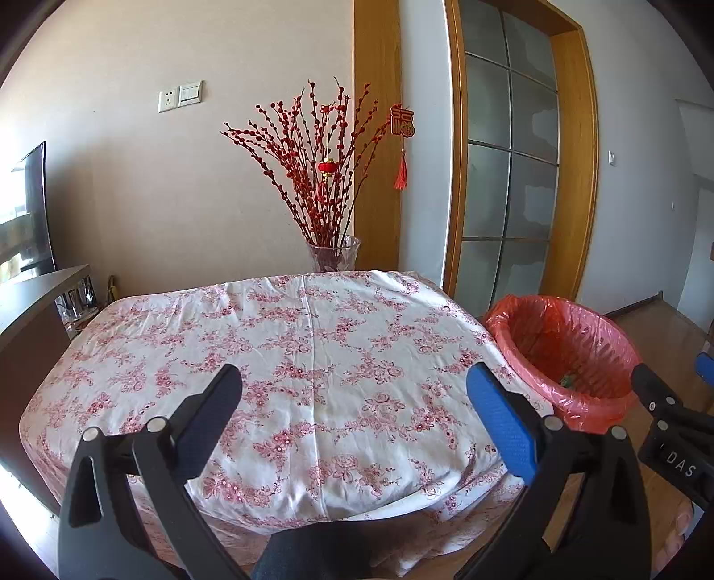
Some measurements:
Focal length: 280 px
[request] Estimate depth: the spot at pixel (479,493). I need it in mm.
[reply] Around 180 mm.
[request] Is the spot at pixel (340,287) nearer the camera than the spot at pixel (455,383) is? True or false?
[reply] False.
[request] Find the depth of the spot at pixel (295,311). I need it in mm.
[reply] Around 426 mm.
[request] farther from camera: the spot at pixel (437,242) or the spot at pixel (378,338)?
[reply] The spot at pixel (437,242).
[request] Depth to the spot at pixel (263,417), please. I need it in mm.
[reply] Around 234 mm.
